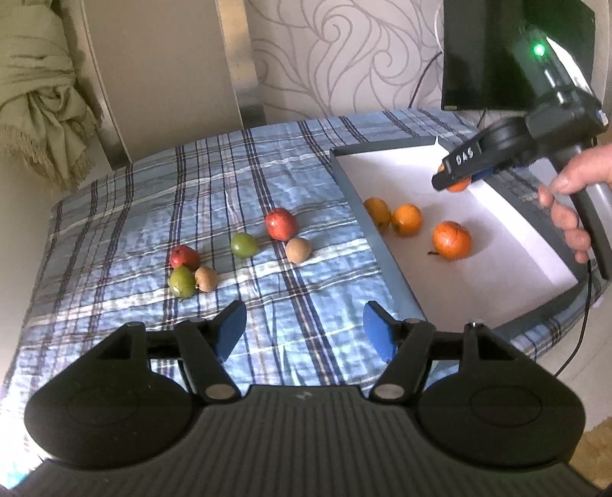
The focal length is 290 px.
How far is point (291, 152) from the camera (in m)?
0.463
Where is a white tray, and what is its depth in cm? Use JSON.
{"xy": [513, 271], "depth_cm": 22.4}
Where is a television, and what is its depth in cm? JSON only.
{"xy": [481, 76], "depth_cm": 57.1}
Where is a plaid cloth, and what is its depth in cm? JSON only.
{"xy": [113, 233], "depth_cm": 36.1}
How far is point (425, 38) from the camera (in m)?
0.560
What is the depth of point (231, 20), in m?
0.421
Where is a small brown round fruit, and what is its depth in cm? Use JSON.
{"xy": [298, 247], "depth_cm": 27.3}
